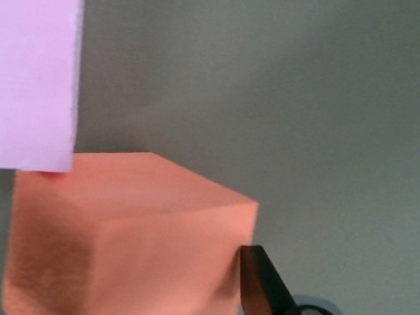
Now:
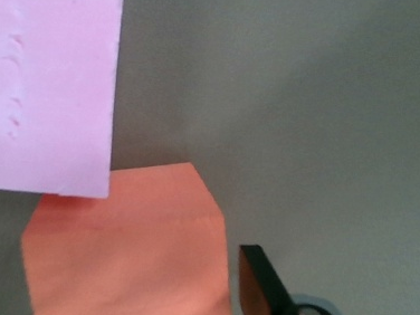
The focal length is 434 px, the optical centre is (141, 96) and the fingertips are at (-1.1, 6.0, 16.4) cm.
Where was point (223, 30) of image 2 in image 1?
[188, 10]
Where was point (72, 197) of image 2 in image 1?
[36, 175]
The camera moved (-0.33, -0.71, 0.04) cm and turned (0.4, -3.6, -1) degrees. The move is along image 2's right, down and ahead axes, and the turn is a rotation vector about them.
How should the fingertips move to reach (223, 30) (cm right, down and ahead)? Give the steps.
In image 1: (188, 10)
Lens distortion: small
Without the rotation = (188, 10) rotated by (-0.4, 3.6, 1) degrees = (217, 13)
Parallax in y = 13 - 30 = -17 px
Pixels from centre = 13 - 96 = -83 px
Depth = (focal length * move down - pixels from centre * move ahead) / parallax = (434 * (-0.71) - (-83) * 0.04) / (-17) = (-308.14 - (-3.32)) / (-17) = -304.82 / (-17) = 17.9 cm
Right of the camera = (x - centre x) * depth / focal length = (223 - 141) * 17.9 / 434 = 3.4 cm
Down from the camera = (y - centre y) * depth / focal length = (30 - 96) * 17.9 / 434 = -2.7 cm
From the fingertips = (right, down, depth) - fingertips = (3.4, -2.7, 17.9) - (-1.1, 6.0, 16.4) = (4.5, -8.7, 1.5) cm
Would closing now pinch that exact spot? no
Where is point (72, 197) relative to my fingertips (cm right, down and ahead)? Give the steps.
In image 1: (36, 175)
Lens distortion: small
Without the rotation = (36, 175) rotated by (-0.4, 3.6, 1) degrees = (63, 175)
Parallax in y = 175 - 197 = -22 px
Pixels from centre = 175 - 96 = 79 px
Depth = (focal length * move down - pixels from centre * move ahead) / parallax = (434 * (-0.71) - 79 * 0.04) / (-22) = (-308.14 - 3.16) / (-22) = -311.3 / (-22) = 14.2 cm
Right of the camera = (x - centre x) * depth / focal length = (72 - 141) * 14.2 / 434 = -2.3 cm
Down from the camera = (y - centre y) * depth / focal length = (197 - 96) * 14.2 / 434 = 3.3 cm
From the fingertips = (right, down, depth) - fingertips = (-2.3, 3.3, 14.2) - (-1.1, 6.0, 16.4) = (-1.2, -2.7, -2.2) cm
Would closing now pinch that exact spot? no
